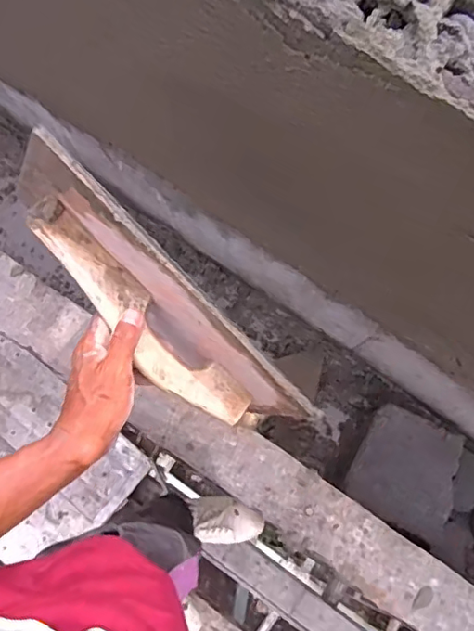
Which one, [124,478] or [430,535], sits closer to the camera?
[430,535]

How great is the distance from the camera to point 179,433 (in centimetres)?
73.2

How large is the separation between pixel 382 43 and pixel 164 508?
0.888 m

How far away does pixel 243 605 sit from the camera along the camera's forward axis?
6.527 feet

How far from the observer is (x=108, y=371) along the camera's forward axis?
1.530 ft

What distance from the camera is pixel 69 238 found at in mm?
487

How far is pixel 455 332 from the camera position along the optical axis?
710 mm

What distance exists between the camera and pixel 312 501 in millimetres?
710

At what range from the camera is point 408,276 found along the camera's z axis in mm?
729

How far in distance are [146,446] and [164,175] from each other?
823 millimetres

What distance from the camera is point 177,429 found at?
734mm

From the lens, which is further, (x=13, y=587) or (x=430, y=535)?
(x=430, y=535)

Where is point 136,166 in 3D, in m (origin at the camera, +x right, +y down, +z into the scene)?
(-0.158, -0.234, 0.866)

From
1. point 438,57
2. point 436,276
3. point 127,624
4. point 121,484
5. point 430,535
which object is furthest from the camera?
point 121,484

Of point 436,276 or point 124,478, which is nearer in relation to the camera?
point 436,276

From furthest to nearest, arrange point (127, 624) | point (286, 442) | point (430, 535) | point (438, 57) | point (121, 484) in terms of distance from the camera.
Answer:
point (121, 484) > point (286, 442) > point (430, 535) > point (127, 624) > point (438, 57)

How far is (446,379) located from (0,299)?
0.652 metres

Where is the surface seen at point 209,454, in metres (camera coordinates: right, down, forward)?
(-0.037, 0.185, 0.725)

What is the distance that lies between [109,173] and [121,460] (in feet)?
2.355

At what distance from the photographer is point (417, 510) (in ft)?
2.949

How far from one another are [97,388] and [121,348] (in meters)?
0.040

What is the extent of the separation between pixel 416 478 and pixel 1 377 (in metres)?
1.025

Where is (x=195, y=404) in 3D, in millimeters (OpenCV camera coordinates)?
(-40, 86, 529)
